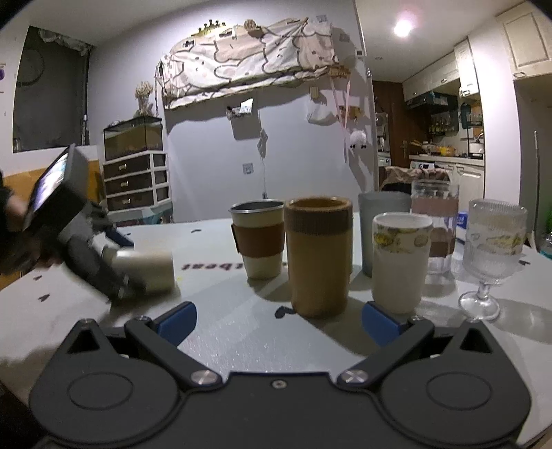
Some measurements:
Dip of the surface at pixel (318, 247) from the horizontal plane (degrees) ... 88
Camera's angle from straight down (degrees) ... 75
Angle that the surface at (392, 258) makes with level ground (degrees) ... 82
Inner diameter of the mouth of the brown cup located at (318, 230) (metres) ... 0.06
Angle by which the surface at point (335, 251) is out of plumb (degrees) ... 2
